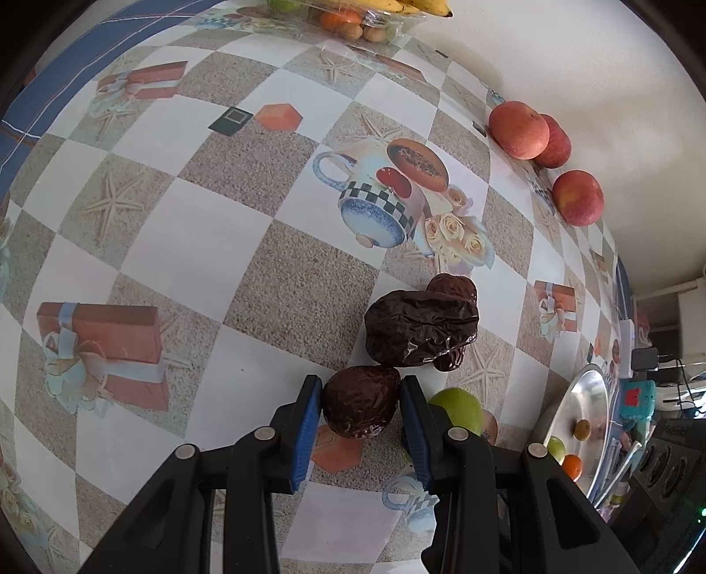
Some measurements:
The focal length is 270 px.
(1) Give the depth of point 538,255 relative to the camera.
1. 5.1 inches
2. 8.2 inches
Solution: 2
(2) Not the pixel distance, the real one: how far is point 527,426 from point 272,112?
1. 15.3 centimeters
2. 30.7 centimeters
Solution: 2
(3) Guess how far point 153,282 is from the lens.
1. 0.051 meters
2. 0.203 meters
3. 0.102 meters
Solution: 3
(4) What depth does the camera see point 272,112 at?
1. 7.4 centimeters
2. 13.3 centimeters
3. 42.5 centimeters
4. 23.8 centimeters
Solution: 2
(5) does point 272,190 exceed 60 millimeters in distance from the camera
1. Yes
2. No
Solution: 1
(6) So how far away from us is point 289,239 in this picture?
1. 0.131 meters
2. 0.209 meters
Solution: 1
